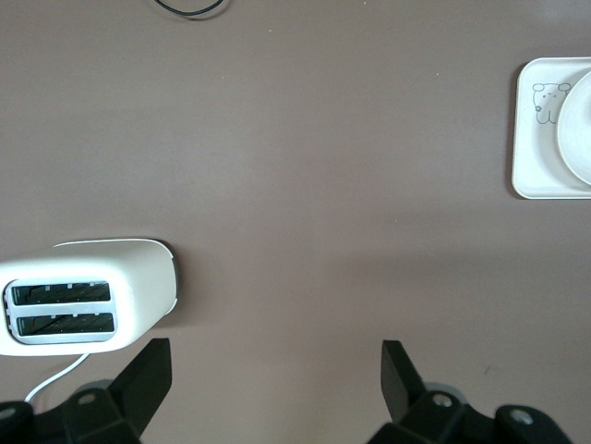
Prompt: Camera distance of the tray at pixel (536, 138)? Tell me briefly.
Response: The tray at pixel (536, 138) sits about 57.4 cm away.

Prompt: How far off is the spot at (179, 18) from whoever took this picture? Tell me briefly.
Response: I'd estimate 56.3 cm.

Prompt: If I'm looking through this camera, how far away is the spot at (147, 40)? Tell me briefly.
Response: That's 56.7 cm.

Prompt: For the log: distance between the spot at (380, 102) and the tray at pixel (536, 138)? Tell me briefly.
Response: 25.8 cm

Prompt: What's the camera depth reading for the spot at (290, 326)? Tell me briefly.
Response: I'd say 62.0 cm.

